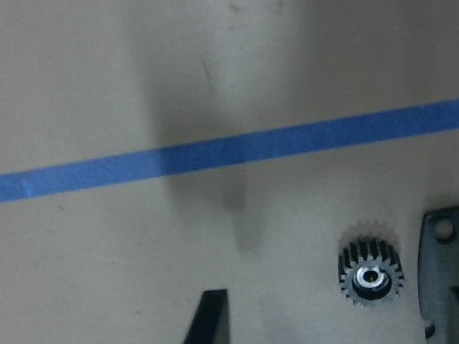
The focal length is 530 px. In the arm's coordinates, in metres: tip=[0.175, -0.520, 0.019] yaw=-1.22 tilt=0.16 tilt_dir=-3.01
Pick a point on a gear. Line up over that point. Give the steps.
Gear: at (369, 266)
Going straight down, the gripper lands at: (334, 274)
Gap right in the image ~ 0.011 m
Gap up in the image ~ 0.004 m
Image right, in the arm's axes = (cos(yaw), sin(yaw)) = (cos(-1.22), sin(-1.22)) = (0.344, -0.939)
Image up, in the arm's axes = (-sin(yaw), cos(yaw)) = (0.939, 0.344)
Move = gap right * image right + gap up * image up = 0.011 * (0.344, -0.939) + 0.004 * (0.939, 0.344) = (0.008, -0.009) m
New position = tip + move = (0.175, -0.520) + (0.008, -0.009) = (0.183, -0.529) m
Distance to move = sqrt(0.008**2 + (-0.009)**2) = 0.012 m
Already lined up (within 0.02 m)? 0.012 < 0.02, so yes
